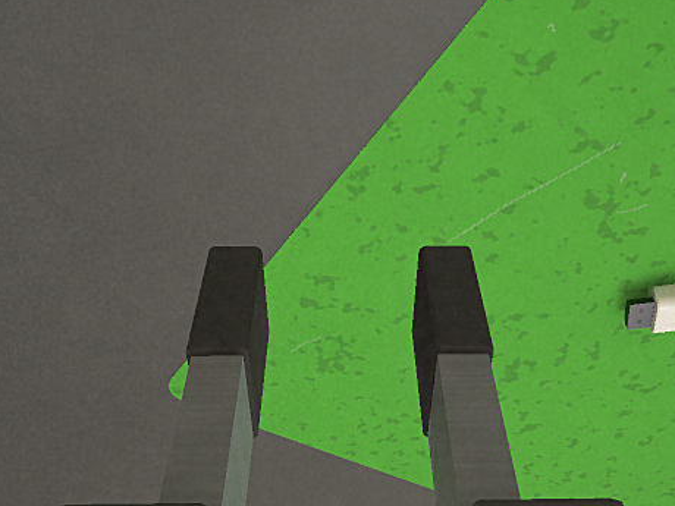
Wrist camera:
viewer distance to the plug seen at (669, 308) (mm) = 253
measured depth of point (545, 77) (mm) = 200
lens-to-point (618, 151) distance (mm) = 218
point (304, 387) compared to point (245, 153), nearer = point (245, 153)
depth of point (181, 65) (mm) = 198
